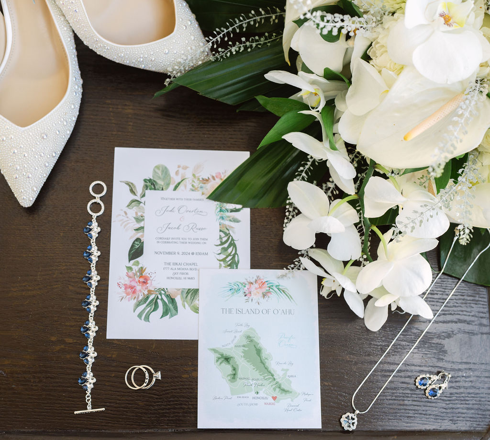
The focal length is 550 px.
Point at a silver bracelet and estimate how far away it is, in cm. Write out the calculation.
Position in the image: (90, 298)
Endpoints: (86, 412), (98, 180)
Apparent size = √((98 − 86)² + (412 − 180)²) = 232 px
True size ≈ 21.1 cm
Distance = focal length × true size ÷ apparent size = 550 × 21.1 ÷ 232 = 50.0 cm
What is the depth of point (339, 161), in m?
0.454
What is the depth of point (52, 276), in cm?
50.9
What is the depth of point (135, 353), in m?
0.504
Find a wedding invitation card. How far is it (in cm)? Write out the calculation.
Position in the image: (168, 239)
Endpoints: (145, 338), (190, 151)
Apparent size = √((190 − 145)² + (338 − 151)²) = 192 px
True size ≈ 18.1 cm
Distance = focal length × true size ÷ apparent size = 550 × 18.1 ÷ 192 = 51.8 cm
